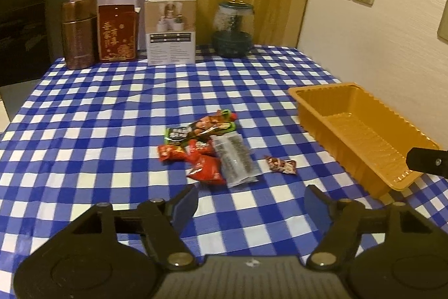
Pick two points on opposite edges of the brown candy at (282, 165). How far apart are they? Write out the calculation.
Physical size ≈ 4.5 cm
Edge pixels: (267, 163), (296, 168)
Size in the image = √((296 - 267)² + (168 - 163)²) = 29 px
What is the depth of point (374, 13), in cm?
52.8
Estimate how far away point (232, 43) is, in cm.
67.1
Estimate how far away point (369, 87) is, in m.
0.587
